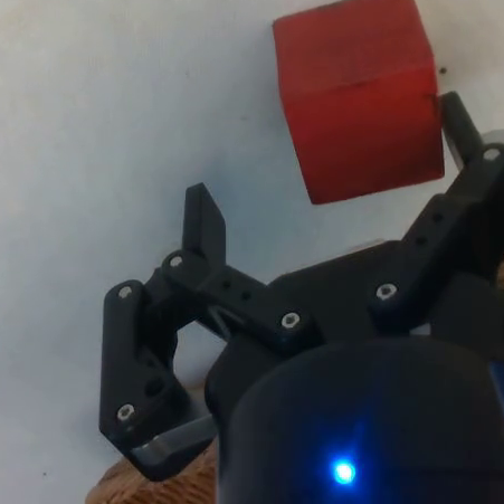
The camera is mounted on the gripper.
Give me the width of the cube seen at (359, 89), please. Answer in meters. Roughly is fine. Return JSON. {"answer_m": 0.04}
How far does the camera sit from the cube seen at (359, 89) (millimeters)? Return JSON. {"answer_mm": 199}
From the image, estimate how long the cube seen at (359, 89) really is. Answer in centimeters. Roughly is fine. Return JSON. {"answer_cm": 7}
